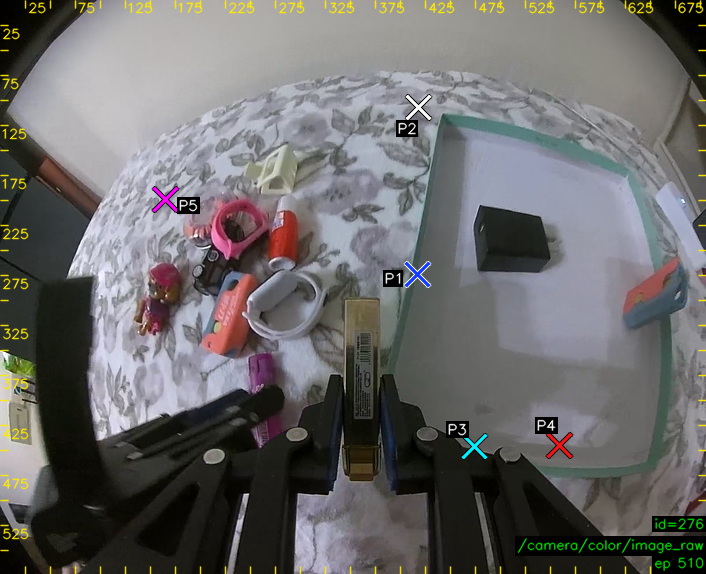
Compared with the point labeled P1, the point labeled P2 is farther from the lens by six centimetres.
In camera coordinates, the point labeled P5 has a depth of thirty-three centimetres.
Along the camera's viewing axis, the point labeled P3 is fifteen centimetres out.
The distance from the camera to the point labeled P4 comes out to thirteen centimetres.
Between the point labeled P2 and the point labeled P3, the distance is thirty-five centimetres.
